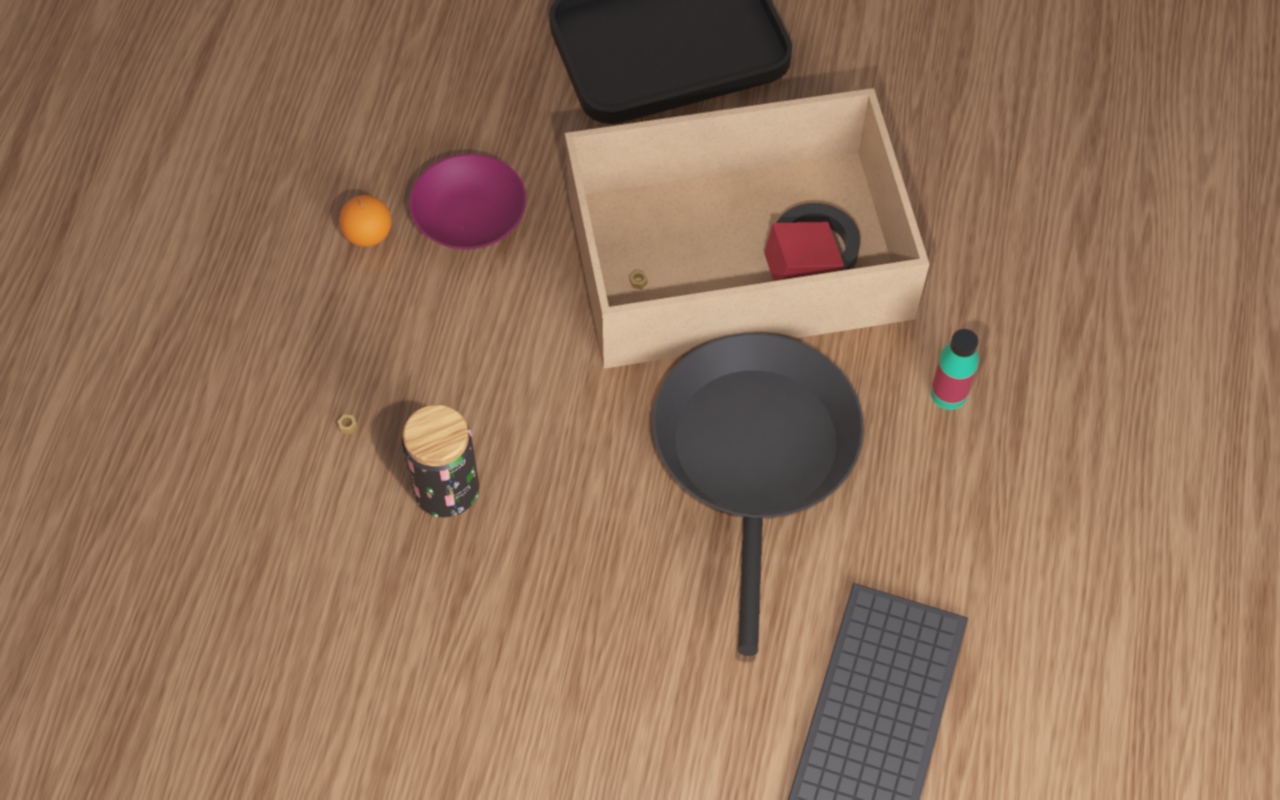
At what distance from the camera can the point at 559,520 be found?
2.060m

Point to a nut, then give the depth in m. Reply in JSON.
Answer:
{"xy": [349, 428], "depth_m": 2.105}

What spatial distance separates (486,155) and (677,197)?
9.86 inches

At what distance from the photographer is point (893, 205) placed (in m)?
2.175

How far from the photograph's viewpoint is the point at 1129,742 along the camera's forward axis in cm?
193.4

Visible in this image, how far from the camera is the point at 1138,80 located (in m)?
2.375

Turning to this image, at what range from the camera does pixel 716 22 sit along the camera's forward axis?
2.417 m

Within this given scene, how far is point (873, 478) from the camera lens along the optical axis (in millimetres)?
2087

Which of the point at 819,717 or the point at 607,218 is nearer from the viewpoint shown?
the point at 819,717

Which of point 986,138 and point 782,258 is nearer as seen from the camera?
point 782,258

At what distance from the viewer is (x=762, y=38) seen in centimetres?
240.3

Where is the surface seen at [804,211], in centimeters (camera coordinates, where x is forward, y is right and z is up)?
(223.8, 20.2, 23.1)

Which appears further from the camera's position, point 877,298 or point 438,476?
point 877,298

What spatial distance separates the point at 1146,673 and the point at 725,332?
607 millimetres

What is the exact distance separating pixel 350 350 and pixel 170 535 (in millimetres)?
304

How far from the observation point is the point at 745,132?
2.230m

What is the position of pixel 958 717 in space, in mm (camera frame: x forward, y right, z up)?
(1947, 340, -339)

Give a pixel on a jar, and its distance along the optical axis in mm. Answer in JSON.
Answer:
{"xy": [440, 460], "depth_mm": 1942}

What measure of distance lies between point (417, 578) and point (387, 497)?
0.354ft
